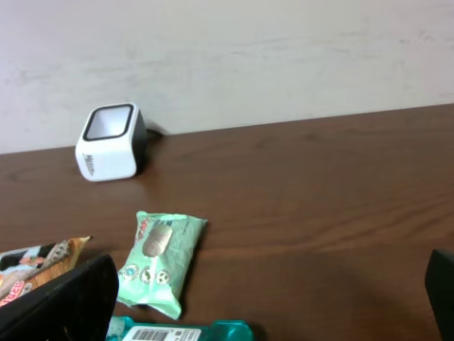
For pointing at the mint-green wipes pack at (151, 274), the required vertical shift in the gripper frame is down.
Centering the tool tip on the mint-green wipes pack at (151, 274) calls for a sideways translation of 4.1 inches left.
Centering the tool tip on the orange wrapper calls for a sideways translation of 8.7 inches left.
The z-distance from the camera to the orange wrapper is 10.1 inches.
